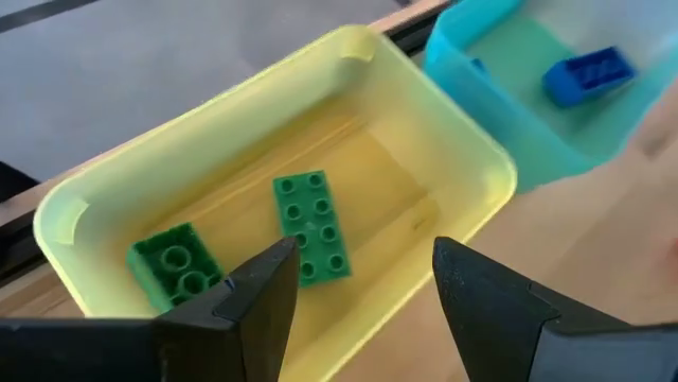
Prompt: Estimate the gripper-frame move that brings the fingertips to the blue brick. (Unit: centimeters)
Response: Right by 18.1 cm, up by 5.0 cm and forward by 18.2 cm.

